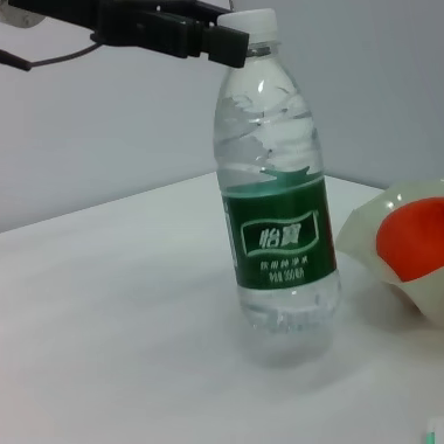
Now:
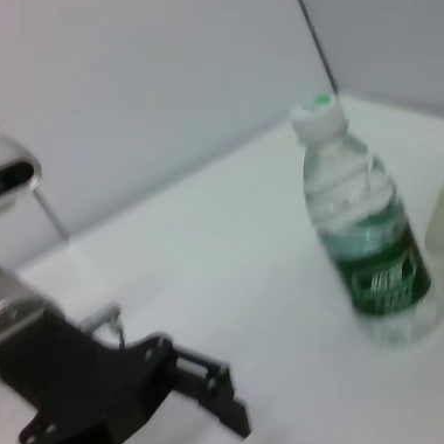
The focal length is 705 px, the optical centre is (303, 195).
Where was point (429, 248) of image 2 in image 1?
[338, 248]
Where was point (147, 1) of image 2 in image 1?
hidden
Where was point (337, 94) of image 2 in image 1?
hidden
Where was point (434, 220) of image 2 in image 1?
[345, 228]
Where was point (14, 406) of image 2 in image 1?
out of view
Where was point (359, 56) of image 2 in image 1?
hidden
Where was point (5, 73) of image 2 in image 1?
out of view
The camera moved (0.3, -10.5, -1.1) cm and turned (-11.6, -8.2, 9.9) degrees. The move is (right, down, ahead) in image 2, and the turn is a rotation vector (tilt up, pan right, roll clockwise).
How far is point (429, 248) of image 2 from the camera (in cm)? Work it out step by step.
In image 1: (338, 248)
Lens distortion: small
Corrected for the turn = (338, 248) rotated by (11.6, 8.2, -9.9) degrees = (437, 89)
Shift in y = 89 - 248 = -159 px
Pixels from centre = 89 - 195 = -106 px
Depth = (focal length * move down - pixels from centre * move ahead) / shift = (705 * (-10.5) - (-106) * (-1.1)) / (-159) = (-7402.5 - 116.6) / (-159) = -7519.1 / (-159) = 47.3 cm
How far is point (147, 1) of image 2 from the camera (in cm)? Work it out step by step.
In image 1: hidden, so can't triangulate
Depth ≈ 83.0 cm
